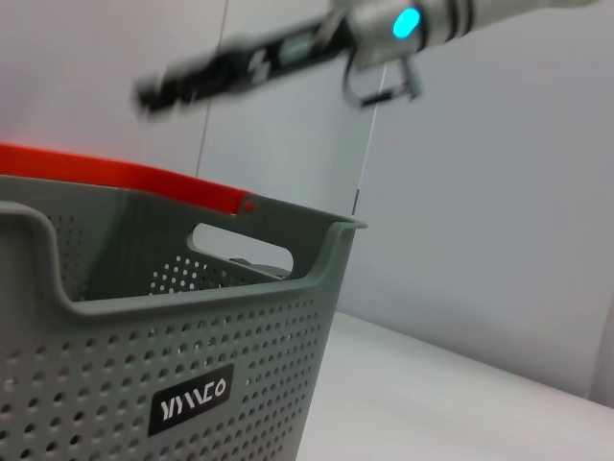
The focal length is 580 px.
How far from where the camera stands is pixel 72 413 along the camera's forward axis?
0.231 m

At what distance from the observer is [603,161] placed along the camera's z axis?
78.9 centimetres

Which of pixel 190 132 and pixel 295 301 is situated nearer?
pixel 295 301

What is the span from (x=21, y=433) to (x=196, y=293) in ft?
0.291

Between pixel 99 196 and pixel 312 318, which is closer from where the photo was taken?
pixel 312 318

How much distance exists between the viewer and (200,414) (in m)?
0.297

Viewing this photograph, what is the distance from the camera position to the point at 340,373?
0.683m

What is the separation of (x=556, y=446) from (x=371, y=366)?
0.221 metres

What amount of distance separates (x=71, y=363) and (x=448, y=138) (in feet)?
2.463

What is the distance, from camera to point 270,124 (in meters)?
0.712

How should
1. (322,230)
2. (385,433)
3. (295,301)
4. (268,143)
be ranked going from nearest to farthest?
(295,301), (322,230), (385,433), (268,143)

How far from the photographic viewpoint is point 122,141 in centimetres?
53.9

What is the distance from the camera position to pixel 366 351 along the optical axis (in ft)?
2.593

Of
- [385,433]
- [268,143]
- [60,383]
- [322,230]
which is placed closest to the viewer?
[60,383]

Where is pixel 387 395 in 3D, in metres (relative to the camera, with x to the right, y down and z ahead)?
(0.095, 0.177, 0.647)

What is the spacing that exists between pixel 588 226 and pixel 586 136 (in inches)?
4.76

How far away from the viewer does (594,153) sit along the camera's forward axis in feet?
2.605

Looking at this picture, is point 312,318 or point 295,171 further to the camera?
point 295,171

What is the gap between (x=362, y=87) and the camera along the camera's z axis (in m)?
0.876

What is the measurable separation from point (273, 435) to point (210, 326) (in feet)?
0.414

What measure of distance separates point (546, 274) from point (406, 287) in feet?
0.668

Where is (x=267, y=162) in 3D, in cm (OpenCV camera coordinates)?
(-4.2, -8.9, 72.5)

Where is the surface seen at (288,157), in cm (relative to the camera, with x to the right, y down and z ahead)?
(-1.7, -10.0, 76.0)
